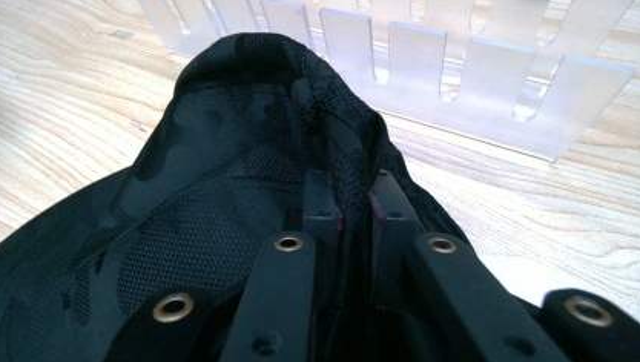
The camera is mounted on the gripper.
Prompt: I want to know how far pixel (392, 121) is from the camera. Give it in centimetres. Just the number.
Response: 21.3

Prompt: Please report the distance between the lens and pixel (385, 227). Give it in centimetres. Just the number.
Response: 7.9

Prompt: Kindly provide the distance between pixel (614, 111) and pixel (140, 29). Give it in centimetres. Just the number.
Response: 37.1

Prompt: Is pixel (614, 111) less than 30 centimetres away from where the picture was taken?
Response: yes

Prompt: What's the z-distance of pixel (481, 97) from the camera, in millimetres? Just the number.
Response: 172

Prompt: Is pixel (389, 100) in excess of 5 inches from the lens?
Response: yes

